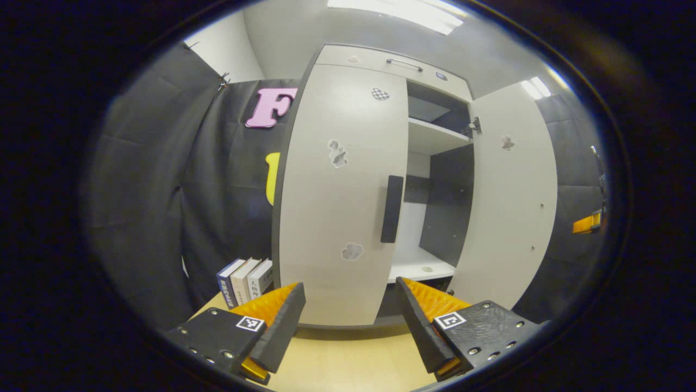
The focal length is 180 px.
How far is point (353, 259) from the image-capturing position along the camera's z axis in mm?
358

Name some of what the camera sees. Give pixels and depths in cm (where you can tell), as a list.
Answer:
- pale cabinet [375,179]: 35.5 cm
- wooden table [348,359]

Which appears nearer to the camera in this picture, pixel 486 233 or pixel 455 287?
pixel 486 233

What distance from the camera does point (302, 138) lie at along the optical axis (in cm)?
33.5

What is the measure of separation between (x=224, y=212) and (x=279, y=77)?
3.437 feet

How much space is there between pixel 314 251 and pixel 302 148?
0.246m

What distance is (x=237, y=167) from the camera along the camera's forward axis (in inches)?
29.49

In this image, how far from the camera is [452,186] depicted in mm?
518

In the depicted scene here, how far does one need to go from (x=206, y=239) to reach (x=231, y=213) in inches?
10.27

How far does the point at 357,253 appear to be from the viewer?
1.176 feet

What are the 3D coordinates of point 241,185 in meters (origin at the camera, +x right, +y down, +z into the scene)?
(-0.525, -0.068, 0.751)

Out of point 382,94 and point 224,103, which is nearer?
point 382,94

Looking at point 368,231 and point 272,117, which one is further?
point 272,117

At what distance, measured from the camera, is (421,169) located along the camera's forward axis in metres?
0.674

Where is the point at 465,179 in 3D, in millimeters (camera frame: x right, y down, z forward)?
(370, -65, 447)

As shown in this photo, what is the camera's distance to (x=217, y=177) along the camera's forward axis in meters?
0.725

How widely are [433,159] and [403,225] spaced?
1.100 ft

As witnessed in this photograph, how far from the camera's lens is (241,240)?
2.464ft
